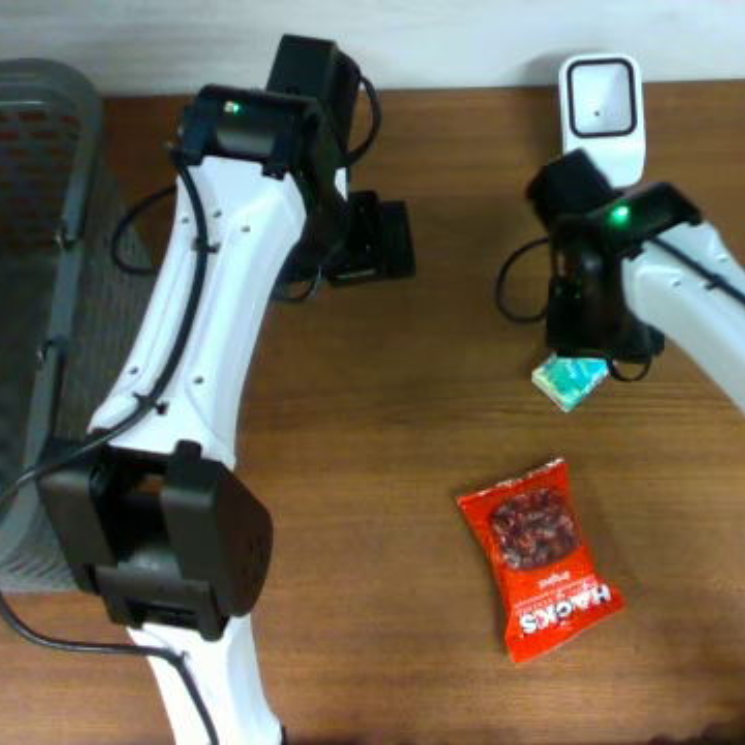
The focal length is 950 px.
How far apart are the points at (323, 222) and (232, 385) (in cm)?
17.9
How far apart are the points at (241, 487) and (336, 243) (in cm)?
25.2
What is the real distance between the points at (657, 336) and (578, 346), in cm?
6.8
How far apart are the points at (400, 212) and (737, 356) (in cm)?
33.5
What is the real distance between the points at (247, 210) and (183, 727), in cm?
33.6
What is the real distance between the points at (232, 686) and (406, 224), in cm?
36.7
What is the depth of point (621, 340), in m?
0.789
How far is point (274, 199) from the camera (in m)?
0.538
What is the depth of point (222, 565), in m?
0.488
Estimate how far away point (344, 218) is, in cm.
69.3
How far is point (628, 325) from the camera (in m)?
0.753
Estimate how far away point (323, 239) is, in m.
0.676
